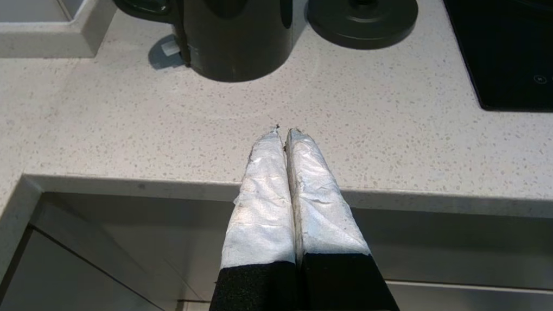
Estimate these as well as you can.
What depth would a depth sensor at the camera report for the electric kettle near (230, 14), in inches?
13.4 inches.
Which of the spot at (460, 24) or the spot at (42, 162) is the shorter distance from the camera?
The spot at (42, 162).
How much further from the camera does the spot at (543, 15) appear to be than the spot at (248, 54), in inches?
3.0 inches.
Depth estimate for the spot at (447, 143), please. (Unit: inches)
14.2 inches.
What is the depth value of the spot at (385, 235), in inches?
18.8 inches.
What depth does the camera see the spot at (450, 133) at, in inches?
14.5 inches.
